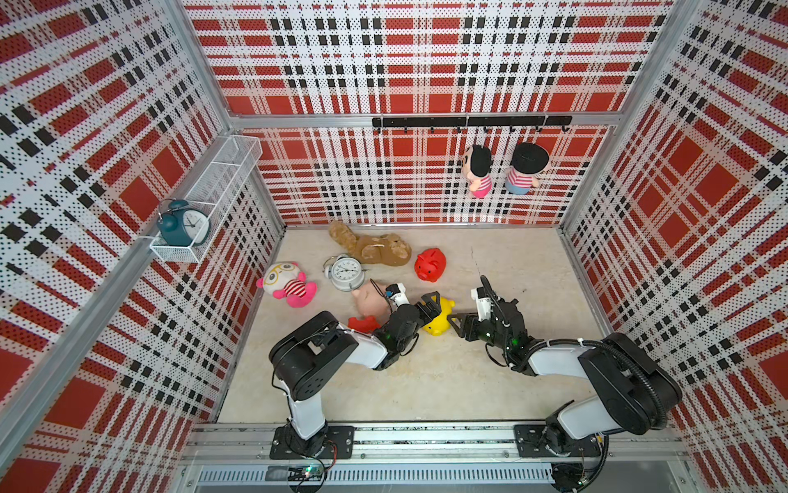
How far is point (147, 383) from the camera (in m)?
0.65
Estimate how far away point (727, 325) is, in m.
0.64
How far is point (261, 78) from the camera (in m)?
0.84
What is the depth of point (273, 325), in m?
0.96
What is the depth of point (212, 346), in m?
0.86
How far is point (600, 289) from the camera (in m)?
1.06
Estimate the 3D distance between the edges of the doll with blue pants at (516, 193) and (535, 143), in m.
0.17
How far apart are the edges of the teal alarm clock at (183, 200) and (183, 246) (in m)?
0.11
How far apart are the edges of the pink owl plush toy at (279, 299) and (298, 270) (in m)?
0.11
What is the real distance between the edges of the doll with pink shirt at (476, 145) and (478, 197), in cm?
17.0
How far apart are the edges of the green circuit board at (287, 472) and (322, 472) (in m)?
0.11
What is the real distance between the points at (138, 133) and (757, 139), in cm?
124.0
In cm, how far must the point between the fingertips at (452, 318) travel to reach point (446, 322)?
2.6
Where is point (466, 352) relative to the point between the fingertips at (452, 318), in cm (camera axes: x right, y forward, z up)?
4.6, 1.0, -10.3
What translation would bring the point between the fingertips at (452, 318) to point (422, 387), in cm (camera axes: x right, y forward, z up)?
-9.0, -5.9, -17.8
